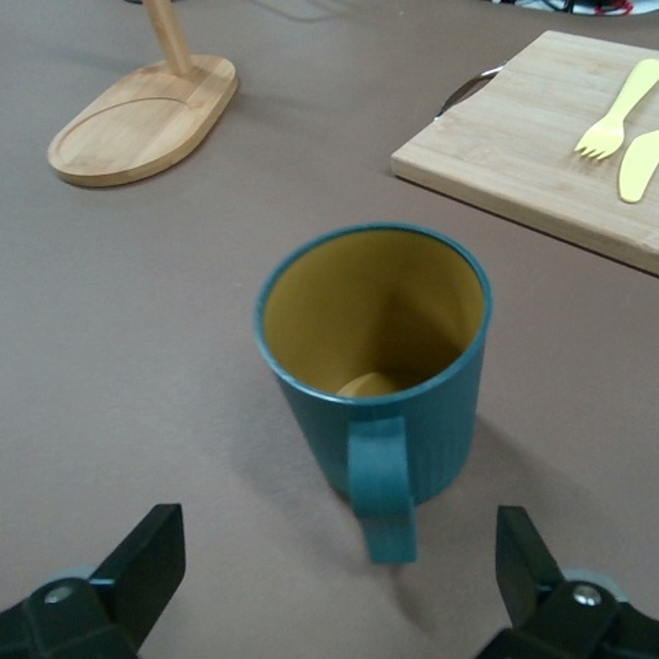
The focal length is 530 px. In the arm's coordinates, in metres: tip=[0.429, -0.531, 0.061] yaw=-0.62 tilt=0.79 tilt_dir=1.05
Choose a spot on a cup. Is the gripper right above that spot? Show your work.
Cup: pixel (374, 316)
Spot straight below the gripper: (365, 592)
Error right in the picture ~ 0.010 m
Error up in the picture ~ 0.104 m
Picture right, in the arm's axes = (cos(yaw), sin(yaw)) = (cos(-0.62), sin(-0.62)) = (0.814, -0.581)
Picture up, in the arm's axes = (-sin(yaw), cos(yaw)) = (0.581, 0.814)
Move = error right * picture right + error up * picture up = 0.010 * (0.814, -0.581) + 0.104 * (0.581, 0.814) = (0.069, 0.079) m
Goal = tip + move = (0.429, -0.531) + (0.069, 0.079) = (0.498, -0.452) m
Length of the move = sqrt(0.069**2 + 0.079**2) = 0.105 m
Lined up (within 0.02 m)? 0.105 >= 0.02, so no
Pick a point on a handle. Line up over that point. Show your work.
Handle: pixel (379, 490)
Spot straight below the gripper: (365, 592)
Error right in the picture ~ 0.014 m
Error up in the picture ~ 0.008 m
Picture right, in the arm's axes = (cos(yaw), sin(yaw)) = (cos(-0.62), sin(-0.62)) = (0.814, -0.581)
Picture up, in the arm's axes = (-sin(yaw), cos(yaw)) = (0.581, 0.814)
Move = error right * picture right + error up * picture up = 0.014 * (0.814, -0.581) + 0.008 * (0.581, 0.814) = (0.016, -0.002) m
Goal = tip + move = (0.429, -0.531) + (0.016, -0.002) = (0.445, -0.533) m
Length of the move = sqrt(0.016**2 + (-0.002)**2) = 0.016 m
Already lined up (within 0.02 m)? 0.016 < 0.02, so yes
